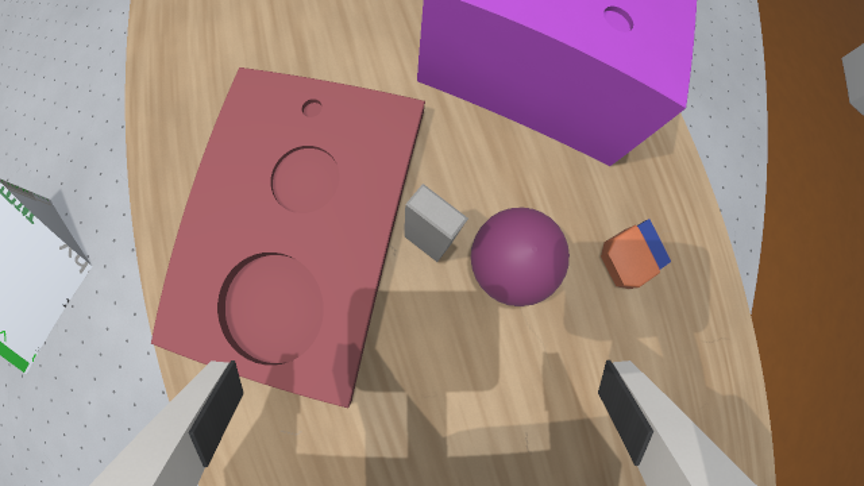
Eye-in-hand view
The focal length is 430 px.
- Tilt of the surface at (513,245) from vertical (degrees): 67
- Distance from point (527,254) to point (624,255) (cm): 6.1
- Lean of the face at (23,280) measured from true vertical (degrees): 50
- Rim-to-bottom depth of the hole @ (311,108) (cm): 0.4
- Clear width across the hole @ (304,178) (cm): 3.1
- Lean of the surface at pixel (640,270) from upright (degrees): 89
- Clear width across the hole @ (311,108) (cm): 0.9
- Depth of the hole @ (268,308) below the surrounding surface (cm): 0.9
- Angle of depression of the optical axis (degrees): 79
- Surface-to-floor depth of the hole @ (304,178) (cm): 0.3
